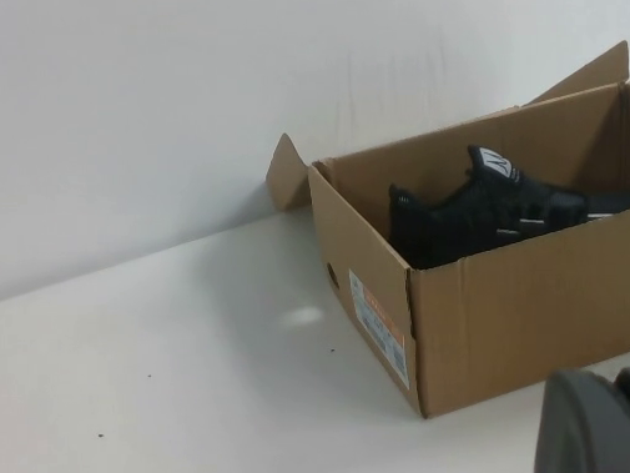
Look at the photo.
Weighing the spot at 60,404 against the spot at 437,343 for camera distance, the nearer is the spot at 437,343.
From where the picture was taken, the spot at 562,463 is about 0.088 metres away.
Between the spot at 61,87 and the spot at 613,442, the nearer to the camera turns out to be the spot at 613,442.
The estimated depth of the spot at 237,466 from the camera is 0.521 metres.
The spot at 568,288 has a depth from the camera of 0.517 metres.
